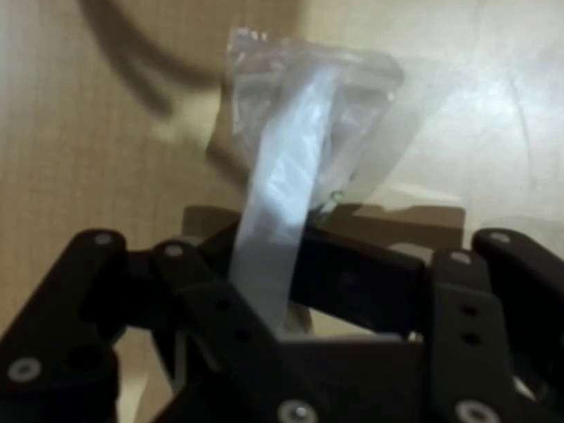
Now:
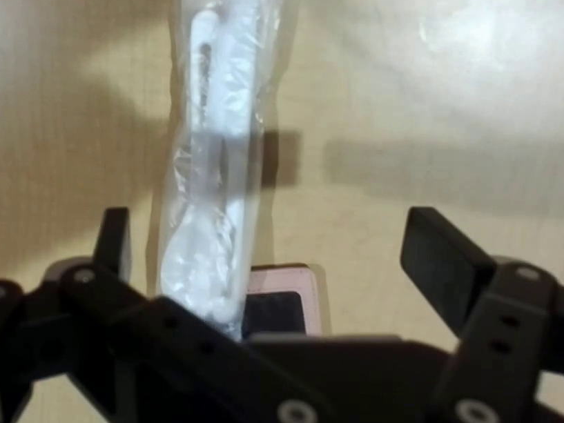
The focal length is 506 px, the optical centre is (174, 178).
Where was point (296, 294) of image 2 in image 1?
out of view
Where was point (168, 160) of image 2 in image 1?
hidden
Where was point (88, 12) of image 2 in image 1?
[81, 94]
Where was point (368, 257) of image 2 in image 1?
out of view
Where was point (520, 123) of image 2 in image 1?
out of view
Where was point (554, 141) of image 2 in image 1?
out of view
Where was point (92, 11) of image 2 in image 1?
[88, 94]
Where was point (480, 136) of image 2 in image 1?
out of view
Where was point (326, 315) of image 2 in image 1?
out of view
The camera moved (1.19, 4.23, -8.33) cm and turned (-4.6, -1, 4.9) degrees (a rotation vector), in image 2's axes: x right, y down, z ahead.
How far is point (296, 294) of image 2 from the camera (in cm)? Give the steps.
Match in image 1: out of view, so can't triangulate
Depth by eye ~ 26.6 cm
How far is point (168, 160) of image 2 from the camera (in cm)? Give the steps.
Match in image 1: hidden, so can't triangulate
Depth by eye ~ 25.8 cm
